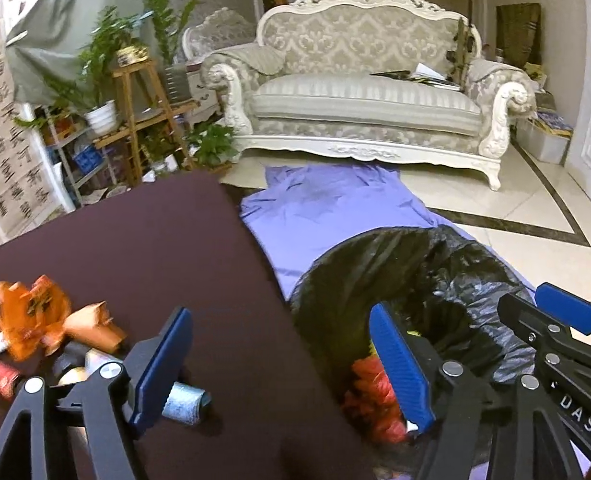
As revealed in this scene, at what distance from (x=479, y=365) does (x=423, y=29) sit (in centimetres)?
209.2

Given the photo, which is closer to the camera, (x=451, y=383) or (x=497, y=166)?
(x=451, y=383)

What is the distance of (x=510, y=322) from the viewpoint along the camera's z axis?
0.421 ft

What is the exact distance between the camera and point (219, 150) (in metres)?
1.44

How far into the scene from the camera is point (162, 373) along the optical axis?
7.8 cm

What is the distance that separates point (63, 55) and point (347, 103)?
1391 millimetres

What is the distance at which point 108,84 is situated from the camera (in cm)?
101.4

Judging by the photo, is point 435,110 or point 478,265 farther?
point 435,110

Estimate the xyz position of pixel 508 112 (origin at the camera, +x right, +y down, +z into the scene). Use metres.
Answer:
(1.157, -0.672, 1.159)

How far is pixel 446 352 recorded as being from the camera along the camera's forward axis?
1.004 feet

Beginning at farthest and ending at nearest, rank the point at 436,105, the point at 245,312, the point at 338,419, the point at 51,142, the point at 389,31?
the point at 389,31, the point at 436,105, the point at 51,142, the point at 245,312, the point at 338,419

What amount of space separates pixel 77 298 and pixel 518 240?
1.52 meters

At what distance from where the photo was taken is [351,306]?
1.166 ft

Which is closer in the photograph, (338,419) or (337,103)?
(338,419)

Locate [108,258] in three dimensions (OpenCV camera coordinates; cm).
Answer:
(-17.3, 1.8, 23.2)

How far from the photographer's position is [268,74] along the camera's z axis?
5.229 ft

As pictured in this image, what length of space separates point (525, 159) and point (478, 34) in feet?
3.35

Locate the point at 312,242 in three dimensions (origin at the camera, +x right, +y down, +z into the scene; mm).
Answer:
(66, 10, 1160)

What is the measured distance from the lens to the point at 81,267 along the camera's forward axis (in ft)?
0.73

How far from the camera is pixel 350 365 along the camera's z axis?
0.35 m

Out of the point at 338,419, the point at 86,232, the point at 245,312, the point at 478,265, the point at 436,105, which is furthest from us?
the point at 436,105

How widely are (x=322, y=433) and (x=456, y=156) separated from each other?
5.274ft

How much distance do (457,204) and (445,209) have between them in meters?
0.09
